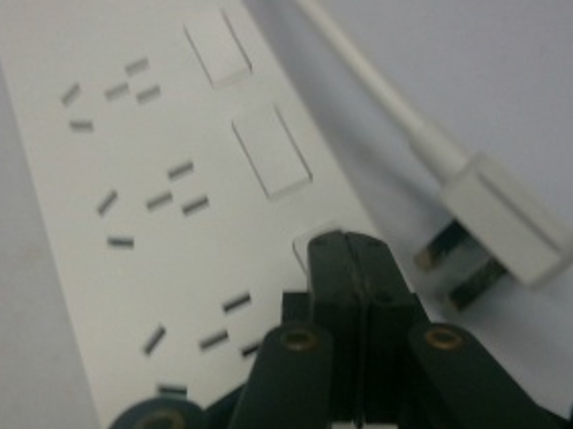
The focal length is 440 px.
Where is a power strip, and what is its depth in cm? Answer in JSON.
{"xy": [189, 177], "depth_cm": 12.9}
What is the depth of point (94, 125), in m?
0.139
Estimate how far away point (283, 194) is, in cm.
12.4
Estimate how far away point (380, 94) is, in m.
0.133
